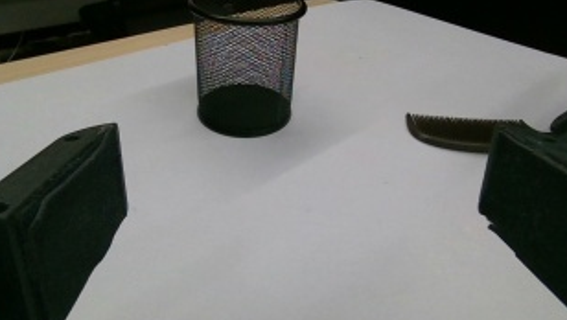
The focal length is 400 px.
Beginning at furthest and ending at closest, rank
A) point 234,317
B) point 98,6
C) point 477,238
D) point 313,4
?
point 98,6
point 313,4
point 477,238
point 234,317

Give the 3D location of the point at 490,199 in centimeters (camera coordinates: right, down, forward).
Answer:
(4.8, 0.9, 9.4)

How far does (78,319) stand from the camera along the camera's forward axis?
0.644 feet

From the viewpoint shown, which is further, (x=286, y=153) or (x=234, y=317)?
(x=286, y=153)

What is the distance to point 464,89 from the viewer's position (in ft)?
1.402

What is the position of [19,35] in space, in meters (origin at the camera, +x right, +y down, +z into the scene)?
(-1.194, -0.562, 1.752)

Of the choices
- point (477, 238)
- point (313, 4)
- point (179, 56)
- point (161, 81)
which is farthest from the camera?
point (313, 4)

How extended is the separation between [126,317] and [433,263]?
0.564ft

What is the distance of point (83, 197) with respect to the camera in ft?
0.256

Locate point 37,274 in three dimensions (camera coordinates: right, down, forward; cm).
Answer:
(-4.0, 1.9, 6.5)

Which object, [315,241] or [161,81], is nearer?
[315,241]

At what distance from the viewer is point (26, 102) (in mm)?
347

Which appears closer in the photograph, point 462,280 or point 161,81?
point 462,280

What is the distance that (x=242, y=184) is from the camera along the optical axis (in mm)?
282

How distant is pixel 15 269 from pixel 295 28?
0.868ft

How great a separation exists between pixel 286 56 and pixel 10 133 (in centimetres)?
22.6

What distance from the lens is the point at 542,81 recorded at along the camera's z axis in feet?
1.506

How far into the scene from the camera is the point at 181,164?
29.5 centimetres

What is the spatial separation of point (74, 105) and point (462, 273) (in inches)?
12.99

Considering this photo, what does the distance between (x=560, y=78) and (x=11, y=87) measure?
1.944ft

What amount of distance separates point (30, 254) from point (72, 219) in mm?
12

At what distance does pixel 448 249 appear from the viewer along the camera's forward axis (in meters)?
0.250

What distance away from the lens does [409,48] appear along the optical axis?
0.511 m
